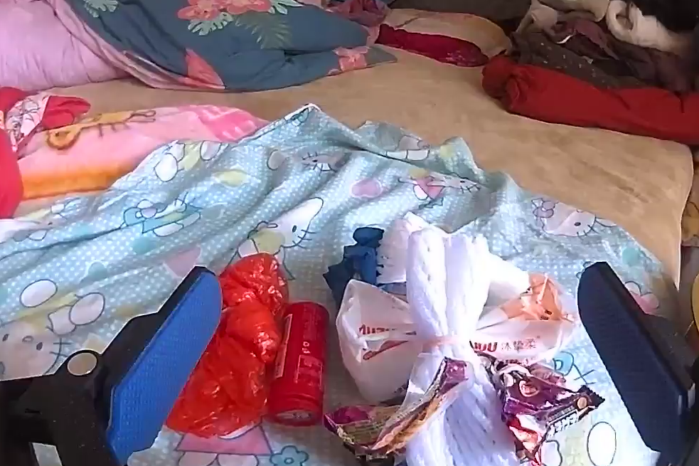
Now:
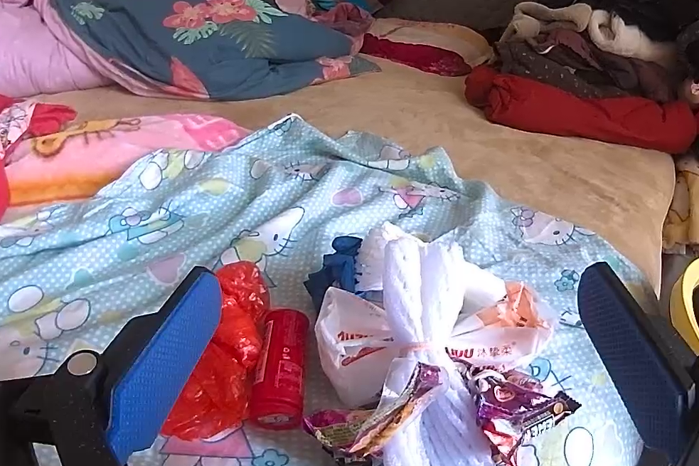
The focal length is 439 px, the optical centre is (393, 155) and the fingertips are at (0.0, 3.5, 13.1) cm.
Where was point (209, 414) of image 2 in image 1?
[226, 410]
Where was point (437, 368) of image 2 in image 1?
[463, 362]
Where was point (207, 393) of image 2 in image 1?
[224, 389]
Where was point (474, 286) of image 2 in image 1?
[498, 278]
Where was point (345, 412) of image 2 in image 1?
[367, 409]
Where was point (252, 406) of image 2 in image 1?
[270, 402]
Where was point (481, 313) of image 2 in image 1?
[504, 306]
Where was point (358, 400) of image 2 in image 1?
[379, 396]
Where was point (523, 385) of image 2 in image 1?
[546, 379]
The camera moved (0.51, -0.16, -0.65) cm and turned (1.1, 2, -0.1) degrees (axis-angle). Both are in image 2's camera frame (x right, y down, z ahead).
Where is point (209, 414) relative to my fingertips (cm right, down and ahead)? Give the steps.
Same point in image 1: (226, 410)
Lens distortion: too large to triangulate
Depth by eye ≈ 20.1 cm
Right of the camera ≈ -10.5 cm
Down from the camera ≈ 14.7 cm
From the fingertips = (right, down, depth) − fingertips = (-10.5, 14.7, 20.1) − (0.0, 3.5, 13.1) = (-10.5, 11.2, 7.0) cm
Between the fingers? no
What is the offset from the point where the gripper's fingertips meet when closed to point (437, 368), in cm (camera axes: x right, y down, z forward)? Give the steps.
Same point in image 1: (463, 362)
Lens distortion: too large to triangulate
Depth by eye ≈ 19.3 cm
Right of the camera ≈ 2.1 cm
Down from the camera ≈ 10.3 cm
From the fingertips = (right, down, depth) − fingertips = (2.1, 10.3, 19.3) − (0.0, 3.5, 13.1) = (2.1, 6.8, 6.2) cm
Between the fingers? no
